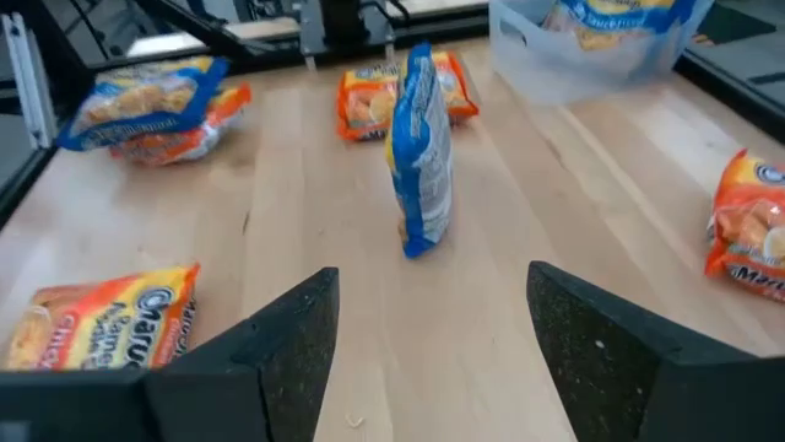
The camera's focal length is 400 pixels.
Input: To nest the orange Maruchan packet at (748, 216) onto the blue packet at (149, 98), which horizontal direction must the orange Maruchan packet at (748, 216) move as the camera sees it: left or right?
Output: left
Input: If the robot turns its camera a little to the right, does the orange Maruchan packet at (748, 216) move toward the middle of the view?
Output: yes
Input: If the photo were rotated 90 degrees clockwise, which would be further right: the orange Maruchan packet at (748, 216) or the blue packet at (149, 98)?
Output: the blue packet
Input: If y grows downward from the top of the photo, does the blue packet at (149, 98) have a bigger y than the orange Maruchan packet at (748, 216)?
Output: no
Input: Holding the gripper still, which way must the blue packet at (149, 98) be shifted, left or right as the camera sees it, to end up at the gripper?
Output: right
